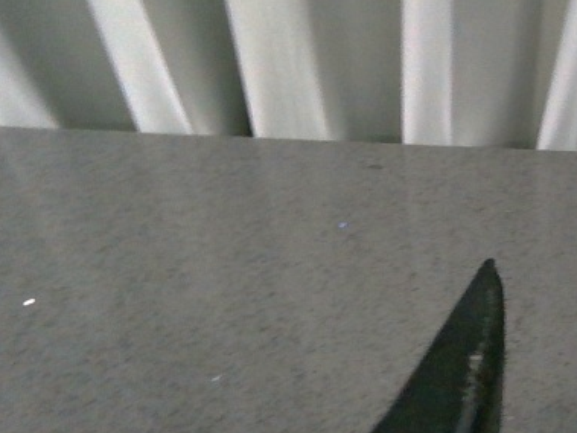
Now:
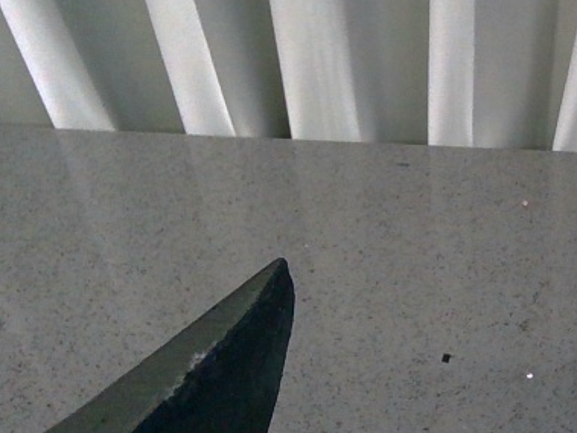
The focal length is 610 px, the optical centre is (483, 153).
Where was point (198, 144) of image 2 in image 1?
[150, 143]
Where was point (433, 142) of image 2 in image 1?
[408, 140]
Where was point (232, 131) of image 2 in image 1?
[187, 128]
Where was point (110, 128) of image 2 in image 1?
[51, 126]
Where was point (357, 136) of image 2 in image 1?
[325, 133]
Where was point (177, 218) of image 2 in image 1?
[123, 232]
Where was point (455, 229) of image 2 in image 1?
[431, 243]
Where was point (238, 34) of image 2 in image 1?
[189, 24]
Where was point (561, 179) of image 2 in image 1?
[546, 182]
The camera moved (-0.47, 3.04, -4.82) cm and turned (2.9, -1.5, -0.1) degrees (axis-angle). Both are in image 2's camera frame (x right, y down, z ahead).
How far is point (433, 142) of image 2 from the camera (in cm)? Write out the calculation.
Same point in image 1: (408, 140)
Lens distortion: small
Corrected for the turn = (408, 140) rotated by (-2.9, 1.5, 0.1) degrees = (424, 171)
Shift in y = 171 − 142 = 29 px
Pixels from centre = 171 − 153 = 18 px
Depth = (focal length × move down − pixels from centre × move ahead) ÷ shift = (610 × 3.04 − 18 × (-4.82)) ÷ 29 = (1854.4 − (-86.76)) ÷ 29 = 1941.16 ÷ 29 = 66.9 cm
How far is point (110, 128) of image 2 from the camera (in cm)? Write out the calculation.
Same point in image 1: (51, 126)
Lens distortion: too large to triangulate
Estimated depth ≈ 66.7 cm
